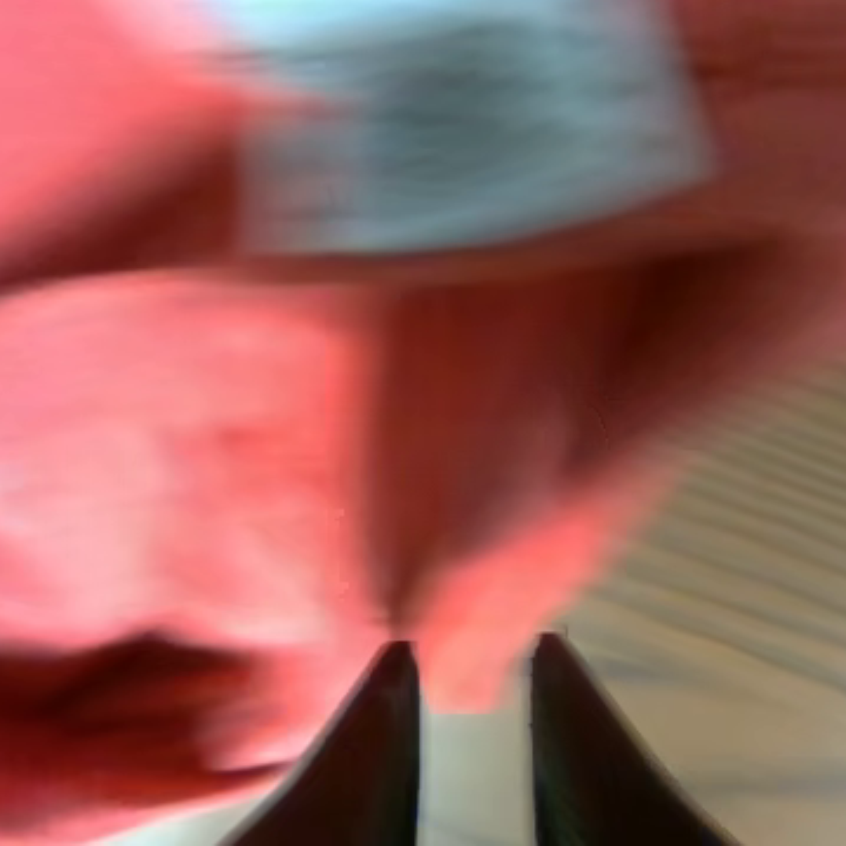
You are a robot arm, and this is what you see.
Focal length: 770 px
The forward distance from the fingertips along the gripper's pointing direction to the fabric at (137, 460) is 2 inches.
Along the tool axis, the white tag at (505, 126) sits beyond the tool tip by 2 inches.
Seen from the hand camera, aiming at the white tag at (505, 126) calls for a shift up.
